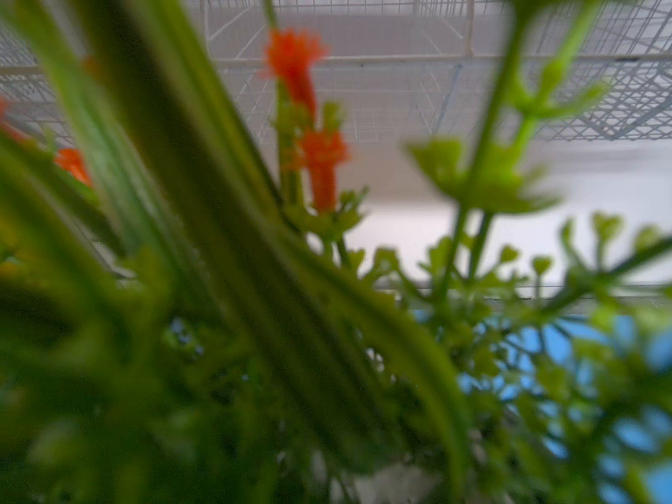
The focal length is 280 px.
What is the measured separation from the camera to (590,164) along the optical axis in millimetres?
327

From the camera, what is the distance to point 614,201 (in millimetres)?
355

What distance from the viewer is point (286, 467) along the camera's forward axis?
0.080m

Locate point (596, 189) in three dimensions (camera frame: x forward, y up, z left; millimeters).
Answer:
(345, 74, -328)

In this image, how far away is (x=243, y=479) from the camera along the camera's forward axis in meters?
0.061

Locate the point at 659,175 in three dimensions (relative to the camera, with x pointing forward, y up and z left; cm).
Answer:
(33.3, 8.8, -39.6)

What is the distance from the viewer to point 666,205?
0.355m

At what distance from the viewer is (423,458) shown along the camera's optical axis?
2.54 inches

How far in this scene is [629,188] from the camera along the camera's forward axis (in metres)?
0.344

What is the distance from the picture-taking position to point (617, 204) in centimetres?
35.6

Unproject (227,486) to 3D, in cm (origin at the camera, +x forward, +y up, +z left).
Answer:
(6.0, -4.6, 2.3)

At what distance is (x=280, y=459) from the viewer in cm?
7.2
